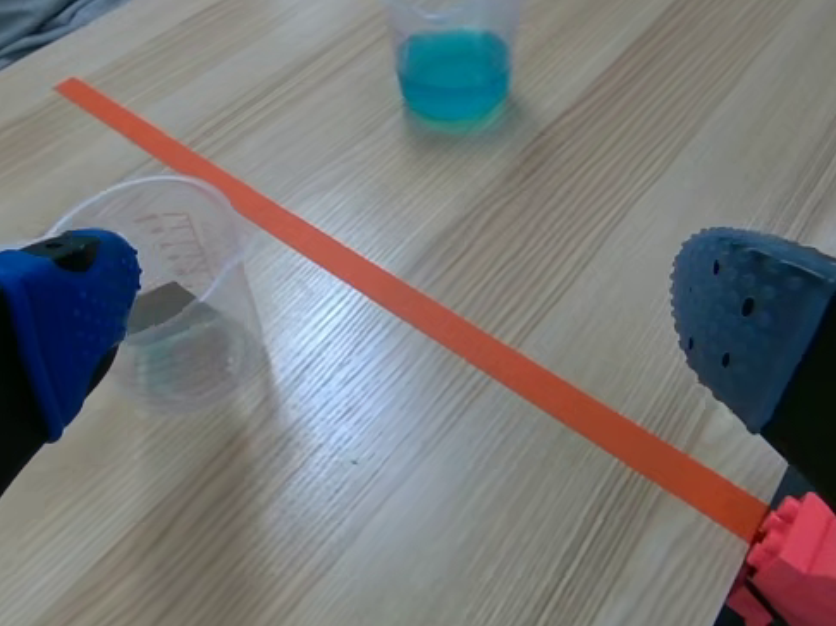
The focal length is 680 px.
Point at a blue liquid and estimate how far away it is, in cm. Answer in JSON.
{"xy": [453, 71], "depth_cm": 42.4}
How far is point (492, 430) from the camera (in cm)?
31.0
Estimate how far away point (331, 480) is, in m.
0.300
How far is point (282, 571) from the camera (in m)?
0.275
